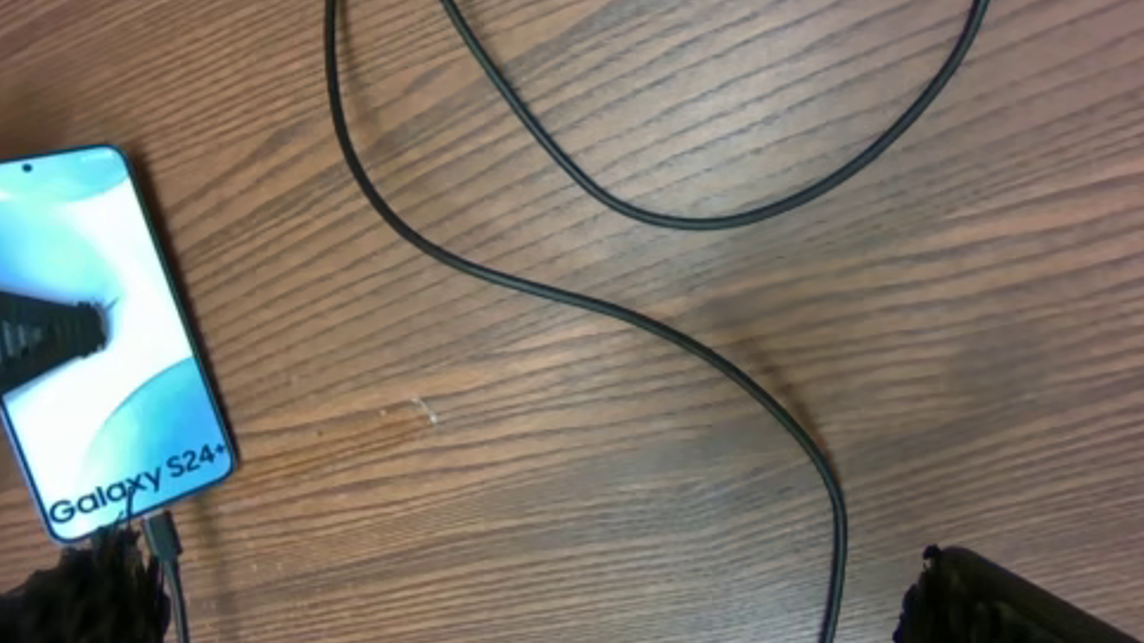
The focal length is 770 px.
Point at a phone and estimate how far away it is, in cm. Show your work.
Pixel: (41, 226)
Edges: (15, 159), (149, 509)
Size in the image = sqrt((149 - 15)^2 + (509 - 159)^2) = 375 px
Physical size ≈ 16.2 cm
Distance from the camera = focal length * physical size / size in the image = 770 * 16.2 / 375 = 33.3 cm
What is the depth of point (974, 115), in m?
0.275
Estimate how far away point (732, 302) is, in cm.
29.9
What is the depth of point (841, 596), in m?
0.299
